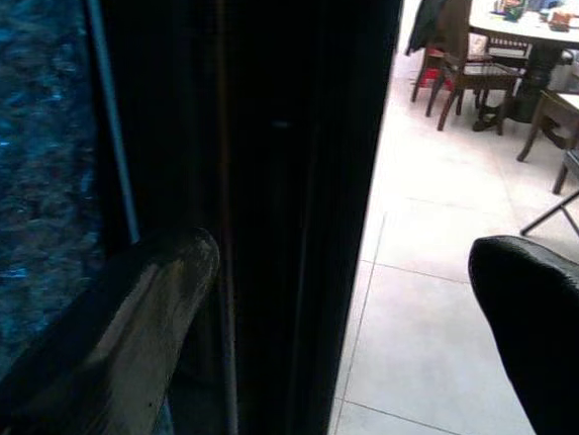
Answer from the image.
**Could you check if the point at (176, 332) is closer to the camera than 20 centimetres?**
yes

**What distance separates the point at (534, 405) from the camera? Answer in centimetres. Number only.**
8

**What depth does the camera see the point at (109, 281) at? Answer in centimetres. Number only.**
7

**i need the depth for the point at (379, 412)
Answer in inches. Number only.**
37

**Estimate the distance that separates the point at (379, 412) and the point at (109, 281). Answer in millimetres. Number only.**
1001

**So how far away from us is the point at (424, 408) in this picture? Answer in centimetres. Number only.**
94

